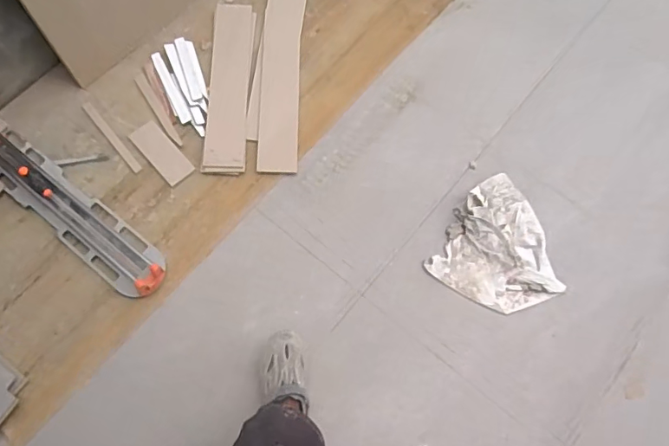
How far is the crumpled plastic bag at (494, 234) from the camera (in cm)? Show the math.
Opposite edges: (473, 186), (533, 306)
True span ≈ 34.3 cm
Span in the image = √((533 − 473)² + (306 − 186)²) = 134 px
Focal length ≈ 510 px
Distance from the camera = focal length × true span ÷ span in the image = 510 × 34.3 ÷ 134 = 130.5 cm
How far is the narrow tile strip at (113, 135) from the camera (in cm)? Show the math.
Opposite edges: (84, 103), (139, 171)
True span ≈ 25.3 cm
Span in the image = √((139 − 84)² + (171 − 103)²) = 87 px
Distance from the camera = focal length × true span ÷ span in the image = 510 × 25.3 ÷ 87 = 148.3 cm
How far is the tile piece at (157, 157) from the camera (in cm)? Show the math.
Opposite edges: (138, 127), (184, 179)
True span ≈ 19.4 cm
Span in the image = √((184 − 138)² + (179 − 127)²) = 69 px
Distance from the camera = focal length × true span ÷ span in the image = 510 × 19.4 ÷ 69 = 143.4 cm
